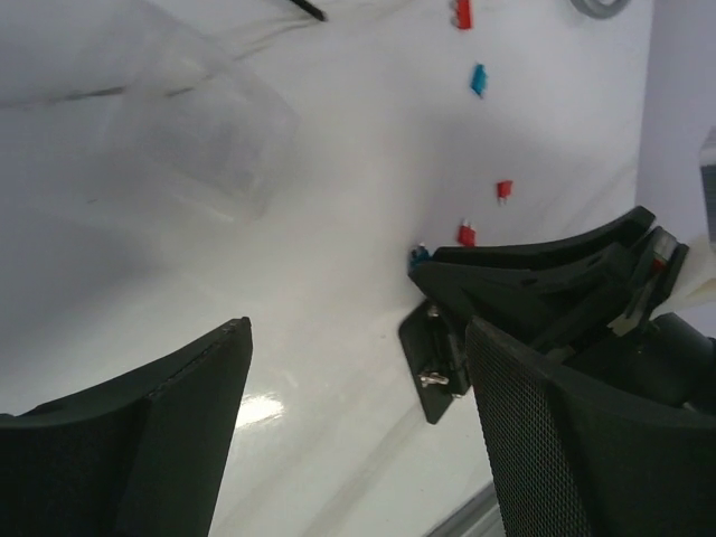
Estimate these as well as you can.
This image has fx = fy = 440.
> what is distance of the blue fuse at [479, 78] to the camera
Roughly is fine. Say it as you would aloud.
Thirty-one centimetres.
> Which one is more in the foreground, the fuse box at [434, 364] or the spot at pixel [197, 191]?
The spot at pixel [197, 191].
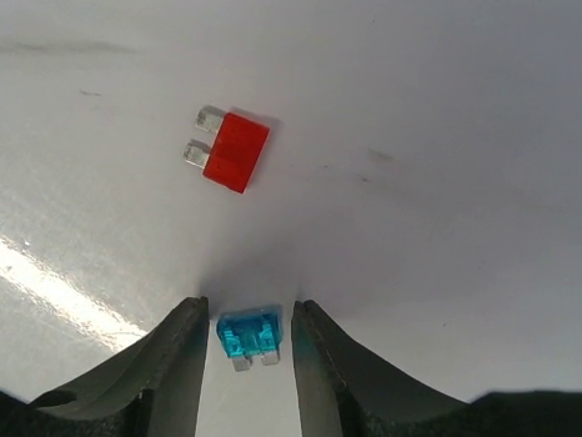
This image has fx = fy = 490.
> what is distance of the blue fuse at [249, 335] to the camera
Roughly is fine. Say it as you would aloud.
Fifteen centimetres.
> Which one is more in the foreground, the spot at pixel [100, 410] or the spot at pixel [159, 116]?
The spot at pixel [100, 410].
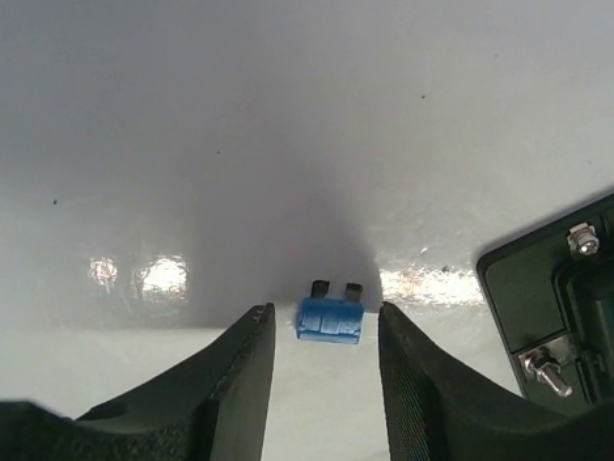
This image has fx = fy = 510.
> what is distance of the spot at pixel [515, 60] to the camera
Roughly is fine. Say it as you would aloud.
Thirteen centimetres.
> Which one is more in the foreground, the blue fuse at [329, 318] or the spot at pixel [371, 28]?
The spot at pixel [371, 28].
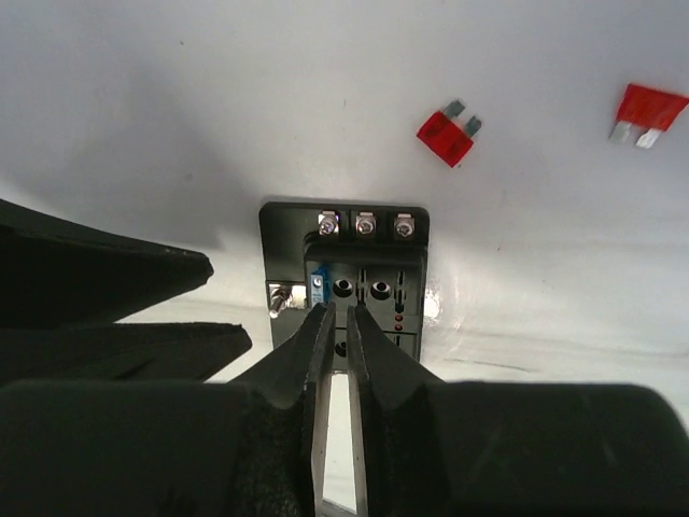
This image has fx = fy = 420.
> what is distance of the bench at [163, 108] to the camera
Roughly is fine. Say it as you would aloud.
Seventeen centimetres.
> Which one is more in the foreground, the fuse box at [361, 282] or the spot at pixel [284, 323]?
The fuse box at [361, 282].
